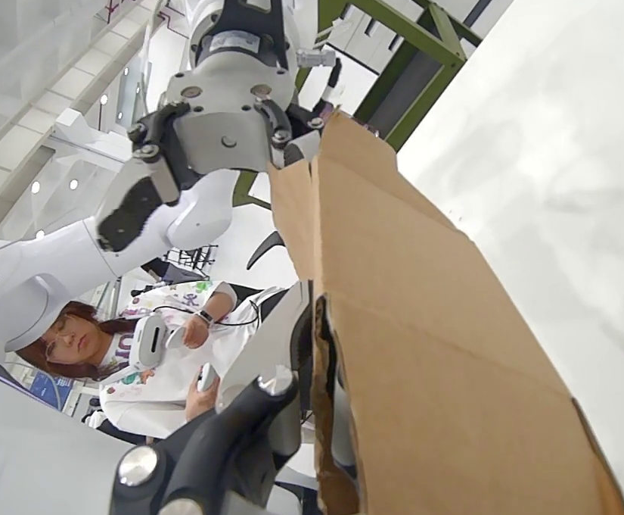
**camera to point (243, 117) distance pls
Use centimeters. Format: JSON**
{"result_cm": 19.1}

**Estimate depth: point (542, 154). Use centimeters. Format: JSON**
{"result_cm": 31.5}

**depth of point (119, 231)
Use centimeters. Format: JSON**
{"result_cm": 18.3}

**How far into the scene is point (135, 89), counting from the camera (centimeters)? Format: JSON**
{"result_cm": 559.5}

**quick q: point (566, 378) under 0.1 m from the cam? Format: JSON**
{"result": false}

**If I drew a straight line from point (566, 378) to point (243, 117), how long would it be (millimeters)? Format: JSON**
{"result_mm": 279}

